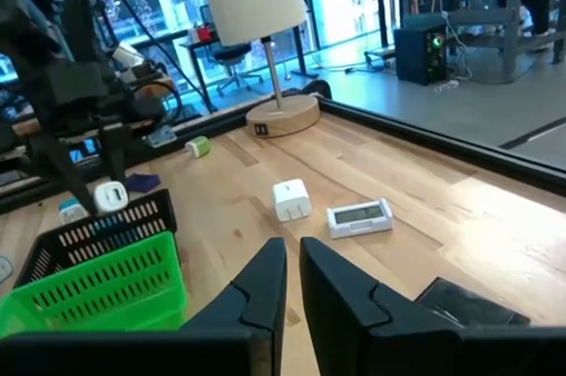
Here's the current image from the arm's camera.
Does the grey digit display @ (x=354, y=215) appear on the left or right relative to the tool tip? right
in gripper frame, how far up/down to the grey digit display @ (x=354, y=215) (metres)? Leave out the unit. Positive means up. -0.092
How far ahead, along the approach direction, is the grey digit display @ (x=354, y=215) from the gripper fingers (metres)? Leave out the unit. 0.243
